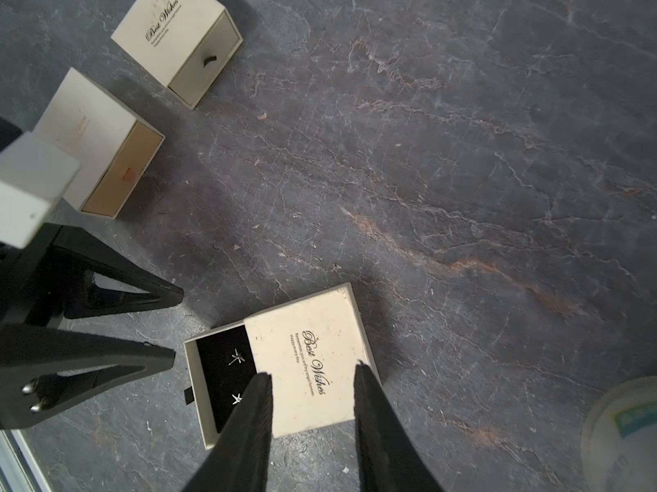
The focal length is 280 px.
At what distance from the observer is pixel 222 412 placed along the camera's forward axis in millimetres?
210

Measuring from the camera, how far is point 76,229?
0.16 m

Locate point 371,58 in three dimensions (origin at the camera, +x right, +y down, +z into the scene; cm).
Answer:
(3.6, -14.9, 23.4)

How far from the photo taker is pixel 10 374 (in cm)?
11.3

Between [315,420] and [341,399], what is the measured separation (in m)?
0.02

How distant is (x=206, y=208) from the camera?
0.802 ft

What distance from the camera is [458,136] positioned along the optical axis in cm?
22.2

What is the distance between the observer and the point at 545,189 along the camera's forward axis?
21.3 cm

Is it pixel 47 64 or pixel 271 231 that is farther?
pixel 47 64

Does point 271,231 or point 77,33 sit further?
point 77,33

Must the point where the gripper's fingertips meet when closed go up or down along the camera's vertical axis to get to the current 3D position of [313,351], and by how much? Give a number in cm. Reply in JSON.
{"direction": "down", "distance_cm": 1.9}

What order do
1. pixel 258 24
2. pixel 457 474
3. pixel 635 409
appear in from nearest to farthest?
1. pixel 635 409
2. pixel 457 474
3. pixel 258 24

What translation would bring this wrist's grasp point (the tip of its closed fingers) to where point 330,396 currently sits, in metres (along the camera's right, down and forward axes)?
(0.007, 0.045, 0.091)

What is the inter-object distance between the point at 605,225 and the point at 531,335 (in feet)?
0.29

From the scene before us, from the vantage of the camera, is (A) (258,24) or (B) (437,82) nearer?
(B) (437,82)

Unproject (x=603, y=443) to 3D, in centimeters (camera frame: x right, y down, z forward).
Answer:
(17.1, 11.5, 19.0)

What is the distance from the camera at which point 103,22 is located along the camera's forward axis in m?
0.27

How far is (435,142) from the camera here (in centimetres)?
22.4

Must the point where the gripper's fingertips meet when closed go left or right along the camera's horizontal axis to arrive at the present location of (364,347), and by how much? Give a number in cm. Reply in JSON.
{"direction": "right", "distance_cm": 2.9}

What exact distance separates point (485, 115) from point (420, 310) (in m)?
0.15

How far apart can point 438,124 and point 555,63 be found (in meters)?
0.09

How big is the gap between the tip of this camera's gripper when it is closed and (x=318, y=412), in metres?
0.11

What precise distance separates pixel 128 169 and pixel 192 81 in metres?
0.10

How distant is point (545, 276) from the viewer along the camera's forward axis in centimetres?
20.9

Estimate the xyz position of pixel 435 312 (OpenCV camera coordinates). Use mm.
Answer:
(80, 47, 217)

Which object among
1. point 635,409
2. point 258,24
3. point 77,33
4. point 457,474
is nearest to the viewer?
point 635,409

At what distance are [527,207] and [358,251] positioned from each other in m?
0.13
